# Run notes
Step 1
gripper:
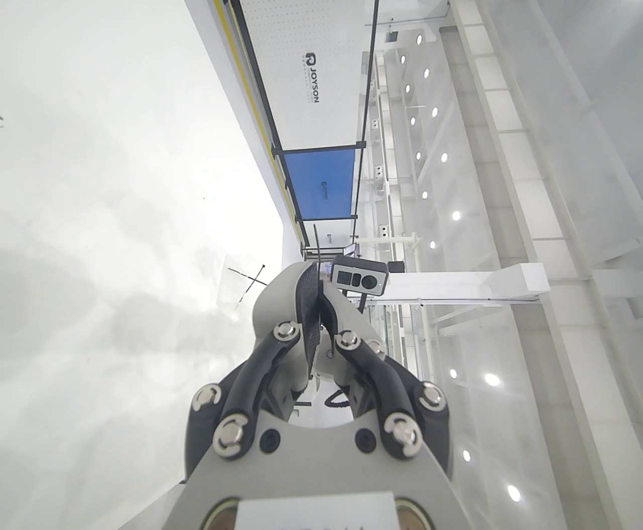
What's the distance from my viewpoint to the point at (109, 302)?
0.19 meters
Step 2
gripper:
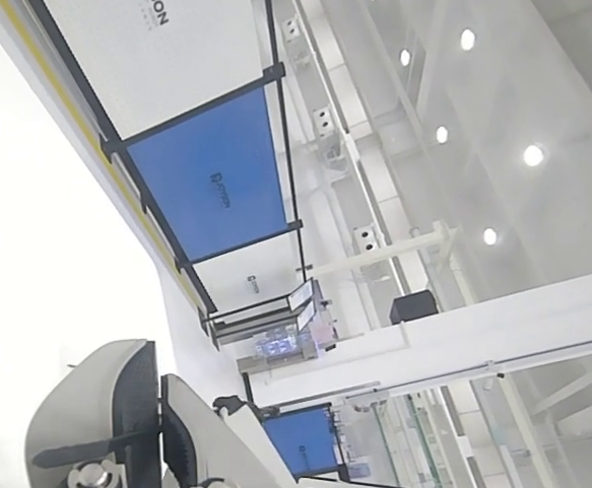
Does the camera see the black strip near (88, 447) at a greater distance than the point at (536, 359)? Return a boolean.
False
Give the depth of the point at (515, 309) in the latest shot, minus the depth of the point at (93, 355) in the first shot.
3.77 meters
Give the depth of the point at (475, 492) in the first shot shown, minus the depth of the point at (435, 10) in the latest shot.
-2.13 meters
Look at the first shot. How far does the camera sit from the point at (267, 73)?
1.92 meters
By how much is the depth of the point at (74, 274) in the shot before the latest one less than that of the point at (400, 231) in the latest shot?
5.63 meters
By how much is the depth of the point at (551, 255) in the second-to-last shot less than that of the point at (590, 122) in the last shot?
1.41 meters
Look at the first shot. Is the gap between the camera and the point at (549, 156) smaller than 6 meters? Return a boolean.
True
